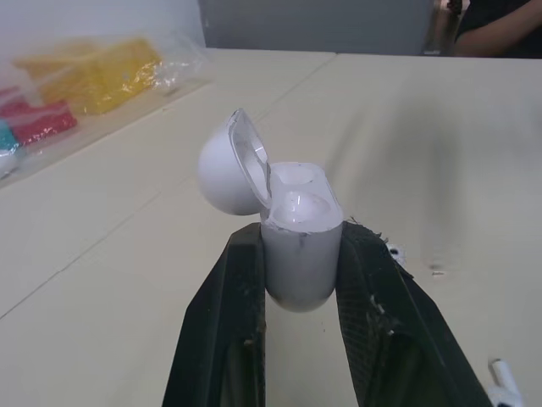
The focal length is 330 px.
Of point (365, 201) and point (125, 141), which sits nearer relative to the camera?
point (365, 201)

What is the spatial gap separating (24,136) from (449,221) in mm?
456

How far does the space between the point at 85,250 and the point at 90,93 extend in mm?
285

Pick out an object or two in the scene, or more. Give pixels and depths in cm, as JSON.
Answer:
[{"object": "case", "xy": [293, 232], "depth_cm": 7.4}]

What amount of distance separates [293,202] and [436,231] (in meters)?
0.165

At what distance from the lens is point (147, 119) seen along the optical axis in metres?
0.426

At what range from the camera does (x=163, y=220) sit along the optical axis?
24.5 centimetres

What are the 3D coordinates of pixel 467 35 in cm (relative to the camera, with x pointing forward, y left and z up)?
(86.1, -52.5, 45.3)

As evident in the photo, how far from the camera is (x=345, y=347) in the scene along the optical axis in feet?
0.252

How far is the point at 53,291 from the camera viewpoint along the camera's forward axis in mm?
197

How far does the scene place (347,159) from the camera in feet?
0.957

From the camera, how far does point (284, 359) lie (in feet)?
0.288

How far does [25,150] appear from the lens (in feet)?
1.223

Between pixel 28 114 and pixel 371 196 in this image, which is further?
pixel 28 114

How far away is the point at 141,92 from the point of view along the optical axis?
48.1cm

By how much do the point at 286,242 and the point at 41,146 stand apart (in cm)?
41.5

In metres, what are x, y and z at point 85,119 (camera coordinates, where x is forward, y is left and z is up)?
(0.435, 0.247, 0.114)

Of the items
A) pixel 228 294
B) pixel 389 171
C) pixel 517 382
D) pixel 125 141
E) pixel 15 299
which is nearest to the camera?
pixel 228 294
